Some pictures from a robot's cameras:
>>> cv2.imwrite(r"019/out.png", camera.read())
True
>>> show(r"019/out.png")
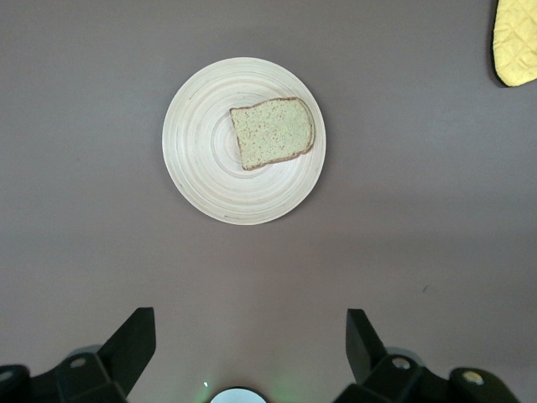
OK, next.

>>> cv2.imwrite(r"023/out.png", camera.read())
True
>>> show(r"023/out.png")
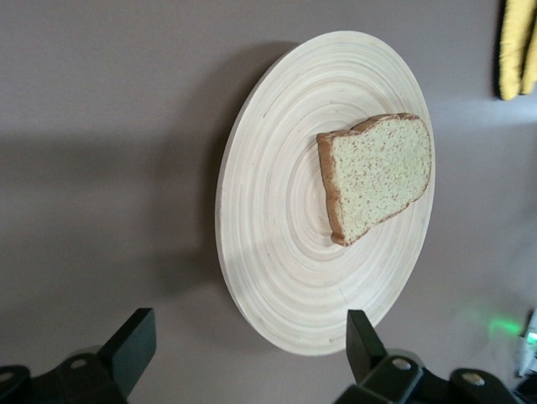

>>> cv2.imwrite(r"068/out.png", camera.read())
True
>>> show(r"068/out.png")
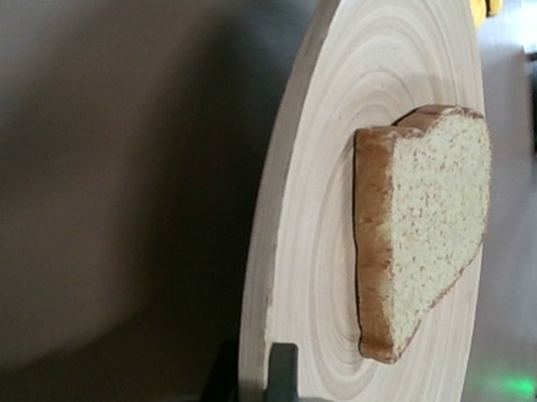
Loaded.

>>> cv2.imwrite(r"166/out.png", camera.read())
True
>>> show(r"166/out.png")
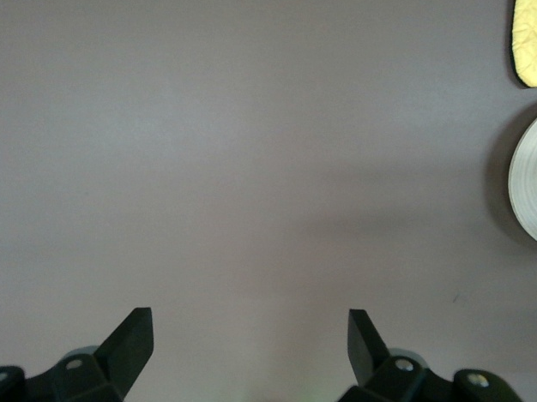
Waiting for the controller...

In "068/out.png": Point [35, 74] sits 6.3 in from the camera.
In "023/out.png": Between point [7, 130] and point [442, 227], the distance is 22.6 in.
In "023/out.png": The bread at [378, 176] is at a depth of 13.5 in.
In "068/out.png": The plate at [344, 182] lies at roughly 9.0 in from the camera.
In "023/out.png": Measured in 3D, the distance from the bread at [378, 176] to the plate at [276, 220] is 5.1 in.
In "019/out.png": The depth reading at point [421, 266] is 26.1 in.
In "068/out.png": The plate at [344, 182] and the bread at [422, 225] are 2.2 in apart.
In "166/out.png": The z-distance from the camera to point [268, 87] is 23.6 in.
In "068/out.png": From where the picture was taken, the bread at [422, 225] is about 10.3 in away.
